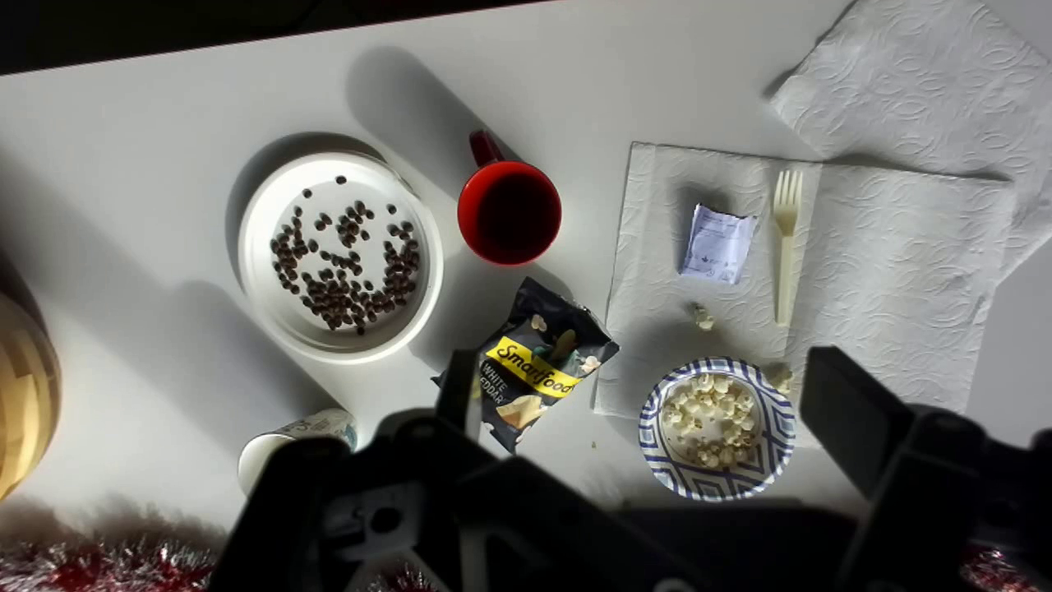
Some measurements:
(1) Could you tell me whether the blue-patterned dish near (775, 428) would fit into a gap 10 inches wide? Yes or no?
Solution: yes
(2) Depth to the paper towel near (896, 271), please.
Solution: That's 57.4 centimeters.
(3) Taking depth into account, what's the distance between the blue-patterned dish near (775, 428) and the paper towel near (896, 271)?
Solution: About 18.8 centimeters.
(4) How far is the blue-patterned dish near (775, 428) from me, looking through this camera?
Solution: Close to 58.7 centimeters.
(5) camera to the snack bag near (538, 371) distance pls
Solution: The camera is 58.0 centimeters from the snack bag near (538, 371).
